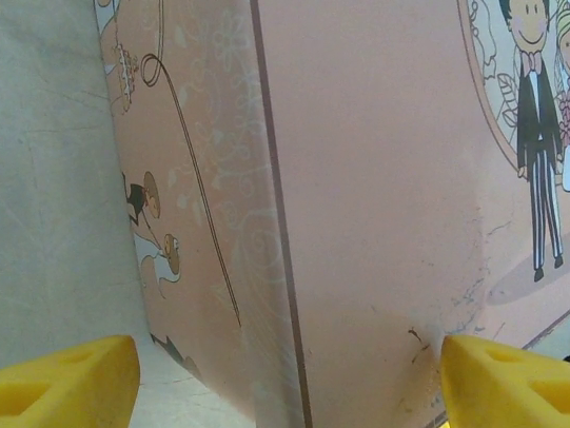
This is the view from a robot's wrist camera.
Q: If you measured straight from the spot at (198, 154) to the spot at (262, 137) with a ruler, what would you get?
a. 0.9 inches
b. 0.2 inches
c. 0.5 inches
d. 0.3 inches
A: a. 0.9 inches
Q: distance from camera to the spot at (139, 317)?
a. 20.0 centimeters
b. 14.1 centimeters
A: b. 14.1 centimeters
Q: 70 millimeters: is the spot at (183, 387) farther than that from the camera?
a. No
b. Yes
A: b. Yes
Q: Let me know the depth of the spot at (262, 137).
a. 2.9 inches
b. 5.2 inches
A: a. 2.9 inches
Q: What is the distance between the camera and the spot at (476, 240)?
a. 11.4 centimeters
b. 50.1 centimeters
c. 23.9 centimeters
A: a. 11.4 centimeters
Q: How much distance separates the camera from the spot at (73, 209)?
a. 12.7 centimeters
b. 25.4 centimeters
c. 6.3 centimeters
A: a. 12.7 centimeters
